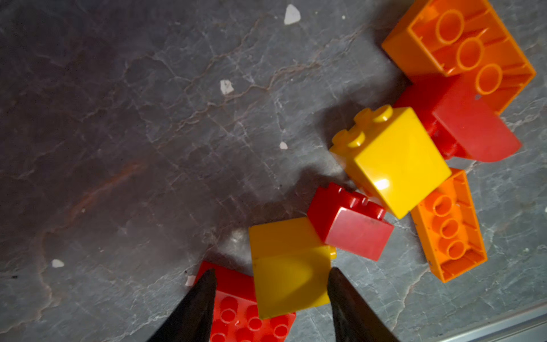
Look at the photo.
Q: Suppose the red lego at [346, 219] is pushed on its right side, camera view. Does it slide toward the orange lego at [443, 215]?
[1] no [2] yes
A: 1
Q: Wiping the photo from its right edge toward its left edge, which gets reached sooner, the red lego at [346, 219] or the orange lego at [443, 215]?
[1] the red lego [2] the orange lego
A: 2
